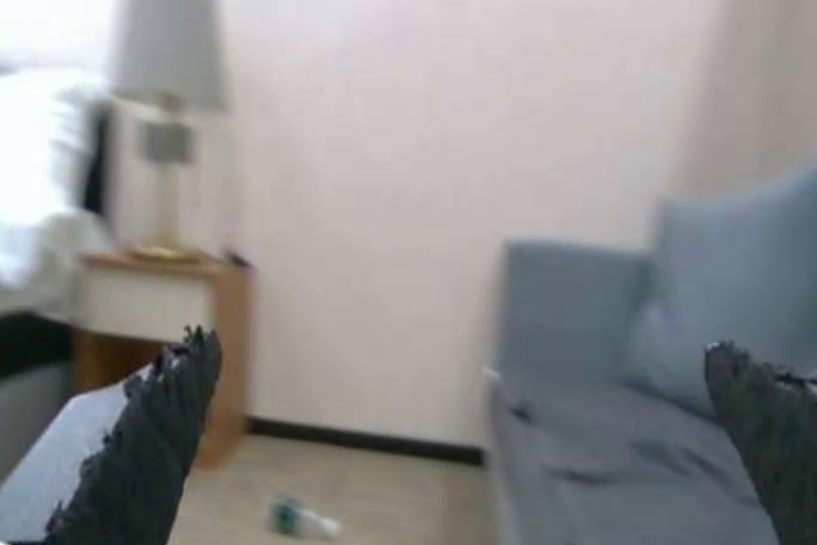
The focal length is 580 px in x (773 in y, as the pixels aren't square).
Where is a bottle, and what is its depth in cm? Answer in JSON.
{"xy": [289, 518], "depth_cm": 140.8}
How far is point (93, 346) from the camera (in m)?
1.706
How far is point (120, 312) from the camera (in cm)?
166.3
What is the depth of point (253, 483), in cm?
166.4
